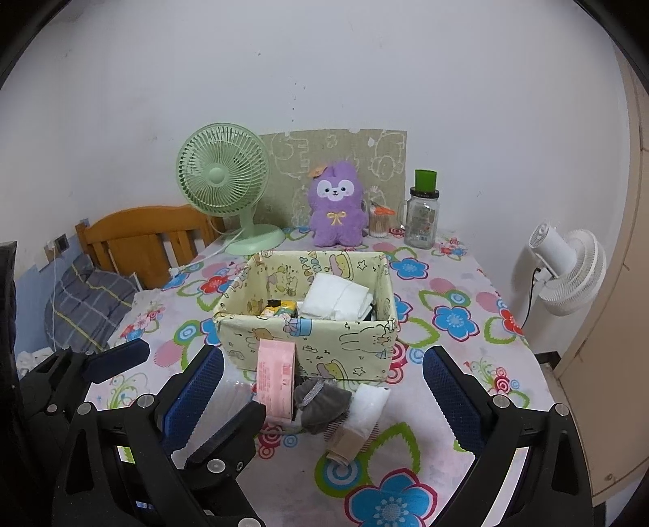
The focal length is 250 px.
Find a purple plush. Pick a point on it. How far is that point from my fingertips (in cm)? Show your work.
Where the fingertips would meet: pixel (324, 346), depth ≈ 12.9 cm
Purple plush: pixel (335, 203), depth ≈ 56.8 cm
Ahead = object depth - fingertip depth = 56.8 - 12.9 = 43.9 cm
Right of the fingertips ≈ 2.8 cm
Down from the fingertips ≈ -21.1 cm
Distance = sqrt(ahead^2 + right^2 + down^2) = sqrt(43.9^2 + 2.8^2 + (-21.1)^2) = 48.8 cm
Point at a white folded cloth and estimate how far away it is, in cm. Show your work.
Pixel: (337, 296)
Opposite edges: (305, 295), (372, 300)
Span in the image = sqrt((372 - 305)^2 + (300 - 295)^2) = 67 px
True span ≈ 9.1 cm
Depth = focal length * true span / span in the image = 250 * 9.1 / 67 = 34.0 cm
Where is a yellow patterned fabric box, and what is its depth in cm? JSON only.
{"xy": [308, 337], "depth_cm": 24.0}
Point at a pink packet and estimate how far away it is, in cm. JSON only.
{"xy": [276, 381], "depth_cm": 23.8}
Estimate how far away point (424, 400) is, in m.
0.245
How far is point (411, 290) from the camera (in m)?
0.428
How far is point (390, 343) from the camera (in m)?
0.236
